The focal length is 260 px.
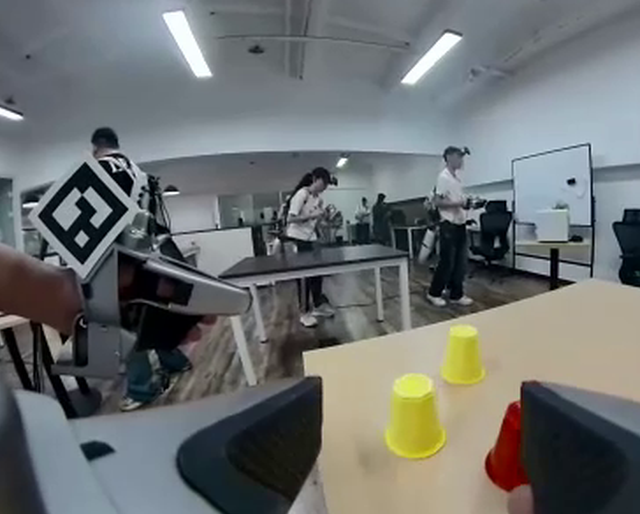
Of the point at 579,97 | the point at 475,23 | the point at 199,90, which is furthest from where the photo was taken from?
the point at 199,90

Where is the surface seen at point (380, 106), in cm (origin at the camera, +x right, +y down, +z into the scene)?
(93.8, -271.5, 433.4)

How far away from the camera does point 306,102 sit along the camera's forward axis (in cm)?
426.9

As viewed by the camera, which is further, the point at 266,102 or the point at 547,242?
the point at 266,102

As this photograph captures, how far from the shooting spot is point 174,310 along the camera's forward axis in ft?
0.718

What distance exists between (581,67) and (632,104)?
0.827m

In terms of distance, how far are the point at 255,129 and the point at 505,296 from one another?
175.29 inches

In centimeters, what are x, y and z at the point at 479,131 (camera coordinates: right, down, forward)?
(254.4, -219.9, 366.0)

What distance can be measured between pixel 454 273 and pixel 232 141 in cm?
393.0

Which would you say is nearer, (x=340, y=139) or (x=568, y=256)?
(x=568, y=256)

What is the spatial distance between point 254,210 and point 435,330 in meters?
5.767

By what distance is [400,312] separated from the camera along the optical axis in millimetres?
2673

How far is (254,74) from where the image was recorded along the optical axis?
13.466 feet

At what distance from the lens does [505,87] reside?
2.860 m

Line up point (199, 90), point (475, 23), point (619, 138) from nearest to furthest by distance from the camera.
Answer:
point (619, 138), point (475, 23), point (199, 90)

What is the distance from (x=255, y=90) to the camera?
4.170m

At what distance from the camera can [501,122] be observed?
3.089 m

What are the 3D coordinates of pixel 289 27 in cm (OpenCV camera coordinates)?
(-59.1, -279.1, 282.3)

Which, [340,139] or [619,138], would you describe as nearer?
[619,138]

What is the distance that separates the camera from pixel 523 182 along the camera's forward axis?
269.0 centimetres

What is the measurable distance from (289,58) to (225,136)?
1.550m

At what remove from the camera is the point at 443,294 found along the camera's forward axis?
2.789 metres

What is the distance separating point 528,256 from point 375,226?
134.73 inches
